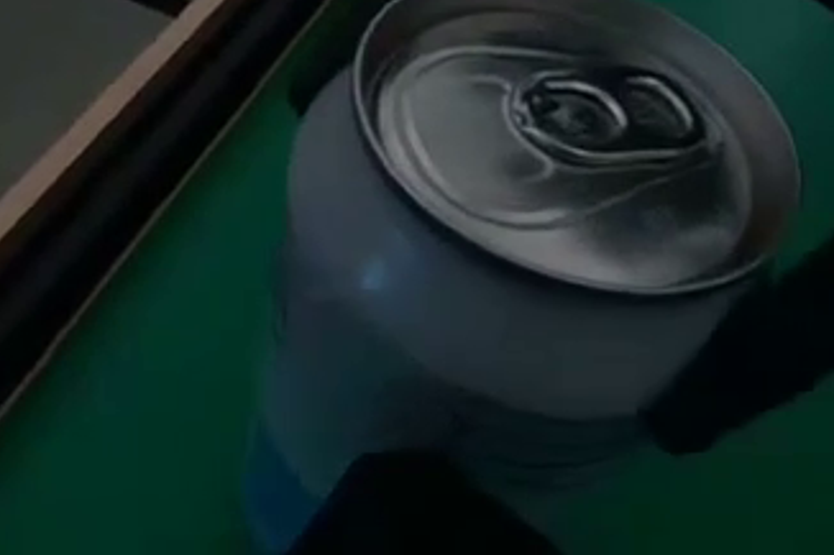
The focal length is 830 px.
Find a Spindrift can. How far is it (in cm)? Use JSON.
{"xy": [548, 182], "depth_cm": 9.2}
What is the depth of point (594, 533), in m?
0.20
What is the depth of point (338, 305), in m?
0.10
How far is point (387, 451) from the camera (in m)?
0.10
